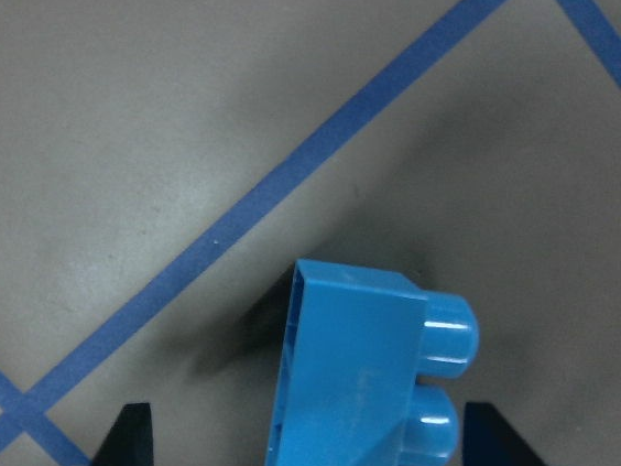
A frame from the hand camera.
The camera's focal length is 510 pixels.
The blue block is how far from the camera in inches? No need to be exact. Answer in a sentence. The camera sees the blue block at a depth of 6 inches.
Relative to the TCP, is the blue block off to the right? Yes
